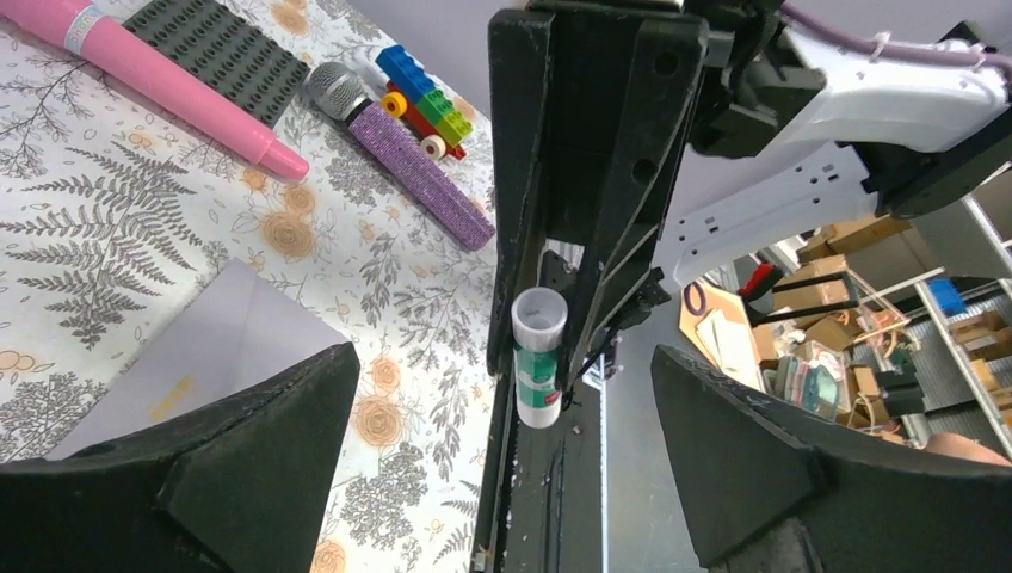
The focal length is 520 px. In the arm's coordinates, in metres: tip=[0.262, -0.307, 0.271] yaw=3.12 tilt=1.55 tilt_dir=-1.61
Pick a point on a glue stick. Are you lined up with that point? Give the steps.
Glue stick: at (538, 305)
Going straight down, the gripper lands at: (233, 527)
Error right in the image: about 0.021 m
Error up in the image: about 0.032 m
Image right, in the arm's axes = (cos(yaw), sin(yaw)) = (cos(3.12), sin(3.12)) = (-1.000, 0.022)
Image up, in the arm's axes = (-sin(yaw), cos(yaw)) = (-0.022, -1.000)
Move = error right * image right + error up * image up = 0.021 * (-1.000, 0.022) + 0.032 * (-0.022, -1.000) = (-0.022, -0.032) m
Target = tip + move = (0.262, -0.307) + (-0.022, -0.032) = (0.240, -0.339) m
Distance to move = sqrt((-0.022)^2 + (-0.032)^2) = 0.039 m
Lined up (within 0.02 m)? 0.039 >= 0.02, so no
